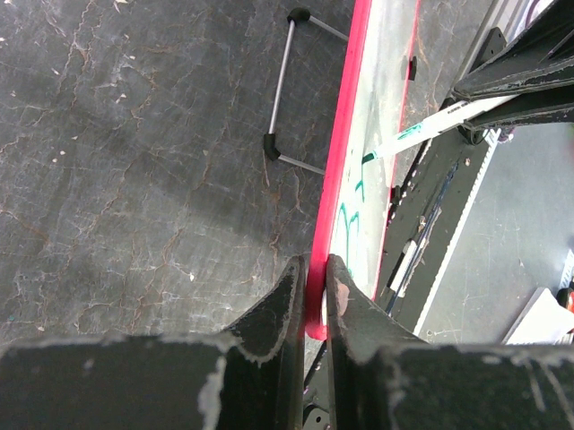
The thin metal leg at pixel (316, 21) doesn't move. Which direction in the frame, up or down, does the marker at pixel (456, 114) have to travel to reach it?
up
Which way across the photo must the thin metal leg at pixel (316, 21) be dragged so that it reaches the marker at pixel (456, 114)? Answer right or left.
right
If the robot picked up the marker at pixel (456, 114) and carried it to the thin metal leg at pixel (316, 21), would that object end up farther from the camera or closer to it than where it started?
farther
